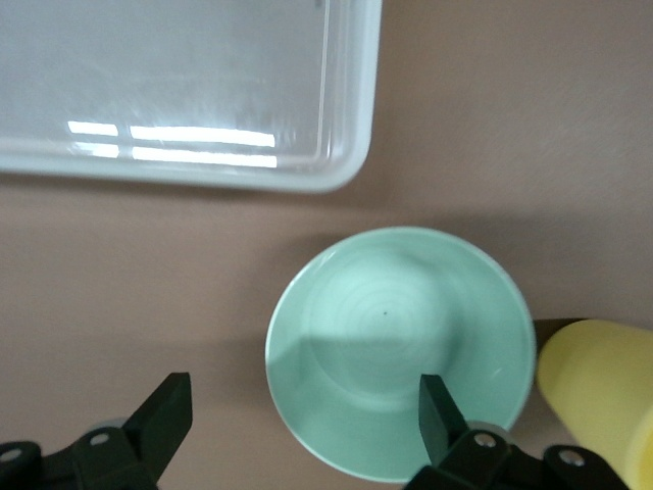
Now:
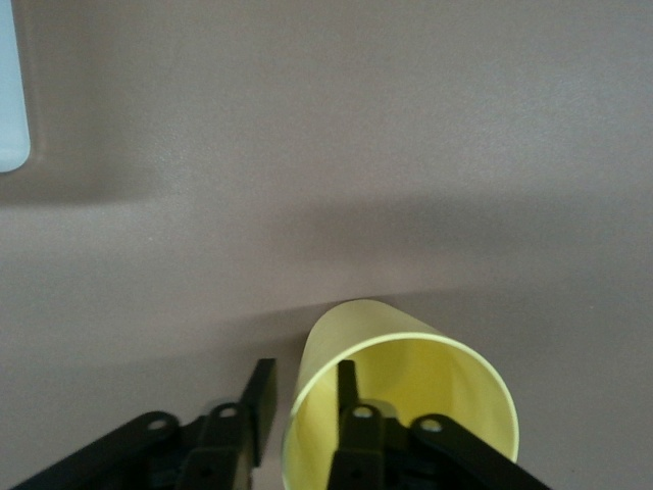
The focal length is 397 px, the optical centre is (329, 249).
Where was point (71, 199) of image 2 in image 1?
[359, 204]
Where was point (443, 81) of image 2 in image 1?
out of view
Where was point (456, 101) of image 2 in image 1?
out of view
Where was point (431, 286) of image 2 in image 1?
out of view
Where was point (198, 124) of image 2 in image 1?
[480, 148]
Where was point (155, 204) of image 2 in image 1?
[430, 215]
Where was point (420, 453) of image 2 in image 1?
on the gripper
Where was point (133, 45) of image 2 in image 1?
[436, 73]
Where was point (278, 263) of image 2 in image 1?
[527, 279]
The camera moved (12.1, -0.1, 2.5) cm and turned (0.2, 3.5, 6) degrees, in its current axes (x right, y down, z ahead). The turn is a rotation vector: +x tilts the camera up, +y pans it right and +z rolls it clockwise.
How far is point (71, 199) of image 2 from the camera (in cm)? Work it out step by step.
Match in image 1: (359, 204)
Lens distortion: small
Corrected for the turn = (359, 204) rotated by (-0.2, -3.5, -6) degrees = (330, 204)
Shift in x = 330 - 71 = 259 px
Pixels from centre = 330 - 329 = 1 px
Depth = (focal length * move right - pixels from centre * move ahead) / shift = (397 * 12.1 - 1 * 2.5) / 259 = (4803.7 - 2.5) / 259 = 4801.2 / 259 = 18.5 cm
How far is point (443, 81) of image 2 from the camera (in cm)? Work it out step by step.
Match in image 1: out of view, so can't triangulate
Estimated depth: about 19.0 cm
